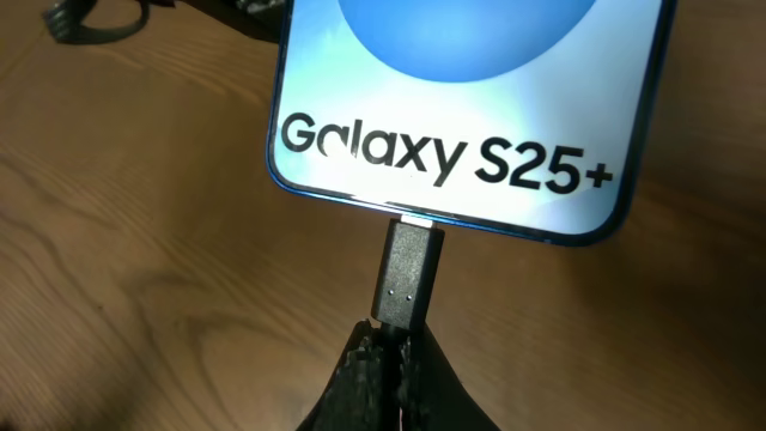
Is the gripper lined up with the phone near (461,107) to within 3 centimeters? no
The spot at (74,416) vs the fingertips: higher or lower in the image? lower
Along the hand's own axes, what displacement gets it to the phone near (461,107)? right by 1.7 centimeters, up by 5.8 centimeters, forward by 0.8 centimeters
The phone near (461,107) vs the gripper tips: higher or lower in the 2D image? higher
